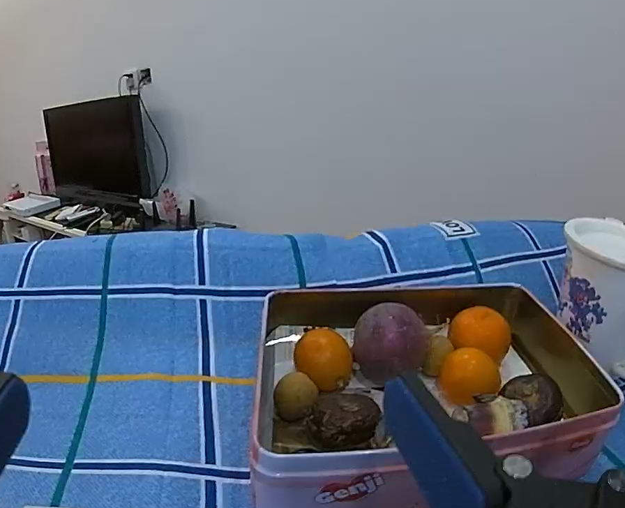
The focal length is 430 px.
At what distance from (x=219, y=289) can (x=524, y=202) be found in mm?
1078

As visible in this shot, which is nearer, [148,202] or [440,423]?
[440,423]

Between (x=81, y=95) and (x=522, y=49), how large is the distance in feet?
6.675

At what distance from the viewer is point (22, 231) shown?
1983 mm

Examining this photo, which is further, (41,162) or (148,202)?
(41,162)

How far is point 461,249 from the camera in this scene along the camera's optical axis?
1.199 ft

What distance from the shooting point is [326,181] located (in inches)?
56.06

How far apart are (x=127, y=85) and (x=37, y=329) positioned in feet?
5.673

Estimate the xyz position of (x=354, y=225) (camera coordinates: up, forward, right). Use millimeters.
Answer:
(93, 1431, 143)

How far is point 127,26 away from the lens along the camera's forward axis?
62.92 inches

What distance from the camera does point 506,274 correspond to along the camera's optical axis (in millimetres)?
355

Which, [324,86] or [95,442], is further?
[324,86]

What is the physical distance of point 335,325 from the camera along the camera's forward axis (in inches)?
12.33

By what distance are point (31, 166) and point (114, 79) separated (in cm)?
116.1

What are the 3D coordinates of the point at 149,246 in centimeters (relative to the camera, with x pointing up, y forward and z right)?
(0.6, 33.7, -13.5)

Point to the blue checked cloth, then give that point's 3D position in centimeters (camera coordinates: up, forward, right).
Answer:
[148,308], at (-4.3, 30.9, -12.5)

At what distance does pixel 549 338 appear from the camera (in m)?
0.267

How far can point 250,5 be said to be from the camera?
1.319 meters
